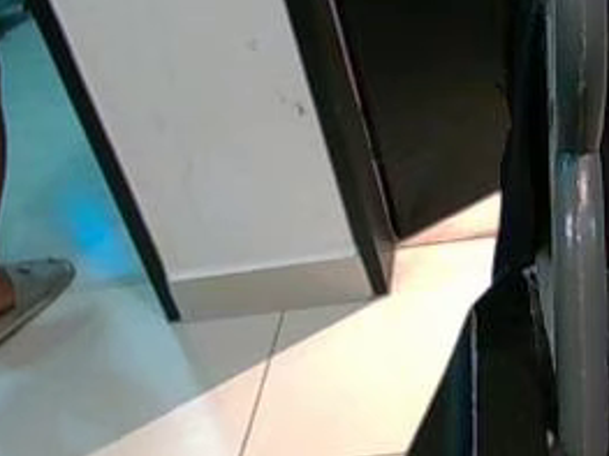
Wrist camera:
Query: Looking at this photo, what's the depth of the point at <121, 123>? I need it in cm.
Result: ~137.6 cm
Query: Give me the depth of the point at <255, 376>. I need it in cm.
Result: ~137.4 cm
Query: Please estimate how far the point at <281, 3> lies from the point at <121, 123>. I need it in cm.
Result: ~29.9 cm
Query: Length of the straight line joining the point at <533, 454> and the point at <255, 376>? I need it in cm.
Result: ~132.2 cm
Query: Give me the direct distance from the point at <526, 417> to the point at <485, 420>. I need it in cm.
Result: ~0.4 cm
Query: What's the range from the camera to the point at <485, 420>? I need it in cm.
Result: ~7.5 cm
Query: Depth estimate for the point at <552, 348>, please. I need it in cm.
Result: ~7.6 cm
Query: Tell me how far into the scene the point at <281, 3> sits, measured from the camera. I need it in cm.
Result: ~124.5 cm
